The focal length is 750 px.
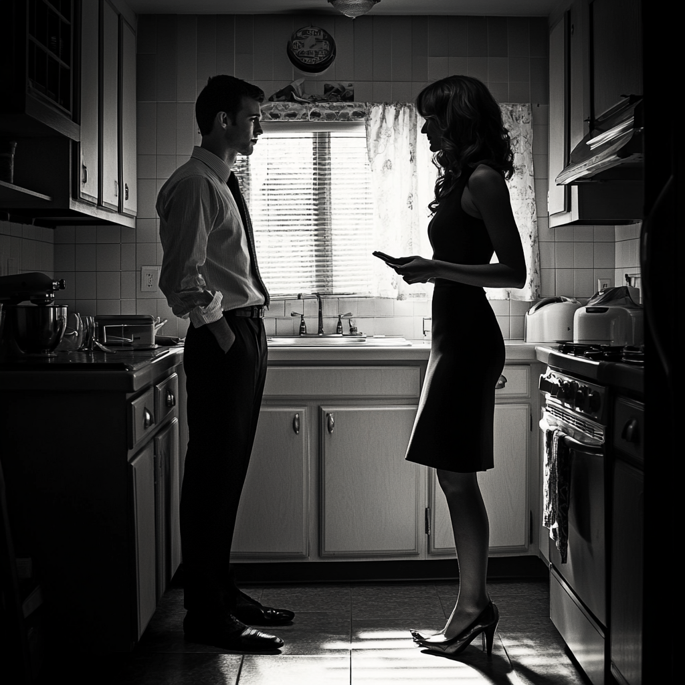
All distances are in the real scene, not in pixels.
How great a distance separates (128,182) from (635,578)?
255 cm

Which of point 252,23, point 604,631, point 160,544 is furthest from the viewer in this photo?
point 252,23

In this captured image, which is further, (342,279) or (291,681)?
(342,279)

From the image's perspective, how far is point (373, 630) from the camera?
2.47 metres

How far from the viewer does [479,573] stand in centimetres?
223

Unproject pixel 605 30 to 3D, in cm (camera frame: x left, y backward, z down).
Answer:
(-96, -275, -115)

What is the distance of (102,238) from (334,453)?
1521 mm

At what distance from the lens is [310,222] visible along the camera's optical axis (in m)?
3.49

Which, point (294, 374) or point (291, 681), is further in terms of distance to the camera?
point (294, 374)

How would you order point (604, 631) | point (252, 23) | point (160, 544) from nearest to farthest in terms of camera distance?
1. point (604, 631)
2. point (160, 544)
3. point (252, 23)

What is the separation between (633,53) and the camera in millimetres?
2475

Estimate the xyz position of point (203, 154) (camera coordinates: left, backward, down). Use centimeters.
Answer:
(44, -237, -59)

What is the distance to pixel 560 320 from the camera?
3.19 m

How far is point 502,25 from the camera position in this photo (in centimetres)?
347

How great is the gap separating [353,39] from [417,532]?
222 centimetres

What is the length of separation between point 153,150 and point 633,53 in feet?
6.83

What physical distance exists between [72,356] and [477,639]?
1.55 m

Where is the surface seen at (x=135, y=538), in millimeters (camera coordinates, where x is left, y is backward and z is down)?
(580, -2100, 550)

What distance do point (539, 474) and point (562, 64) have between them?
173 centimetres

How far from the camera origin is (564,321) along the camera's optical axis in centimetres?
319

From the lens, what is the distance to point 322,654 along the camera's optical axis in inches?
89.7

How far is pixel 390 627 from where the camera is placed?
8.17 feet
